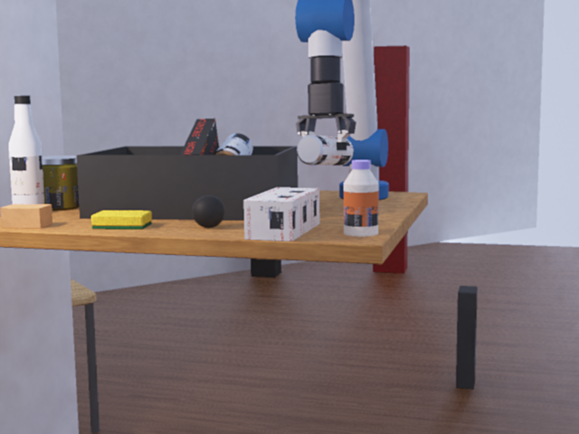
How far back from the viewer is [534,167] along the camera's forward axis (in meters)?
6.384

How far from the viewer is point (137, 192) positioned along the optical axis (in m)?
1.504

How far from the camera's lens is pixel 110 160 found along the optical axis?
150.3 centimetres

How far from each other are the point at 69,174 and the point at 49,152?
0.455 m

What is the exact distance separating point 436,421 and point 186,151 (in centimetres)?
158.7

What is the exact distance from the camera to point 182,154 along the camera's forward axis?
4.873 ft

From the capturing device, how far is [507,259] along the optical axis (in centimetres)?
528.0

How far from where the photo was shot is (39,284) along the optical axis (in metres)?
2.022

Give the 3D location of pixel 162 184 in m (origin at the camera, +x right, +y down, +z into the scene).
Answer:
(-0.234, -0.059, 1.495)

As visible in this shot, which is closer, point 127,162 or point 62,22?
point 127,162

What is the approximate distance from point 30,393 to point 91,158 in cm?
78.1

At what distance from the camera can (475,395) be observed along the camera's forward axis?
9.563ft

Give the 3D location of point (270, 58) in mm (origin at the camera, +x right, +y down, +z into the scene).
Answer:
(-113, -971, 4956)

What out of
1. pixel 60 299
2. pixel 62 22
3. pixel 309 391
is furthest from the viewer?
pixel 62 22

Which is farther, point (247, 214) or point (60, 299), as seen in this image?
point (60, 299)

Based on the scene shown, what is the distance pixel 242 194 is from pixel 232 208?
32 millimetres

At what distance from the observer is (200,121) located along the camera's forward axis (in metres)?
1.627

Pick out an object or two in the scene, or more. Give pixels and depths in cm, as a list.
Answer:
- can (323, 151): 143.0 cm
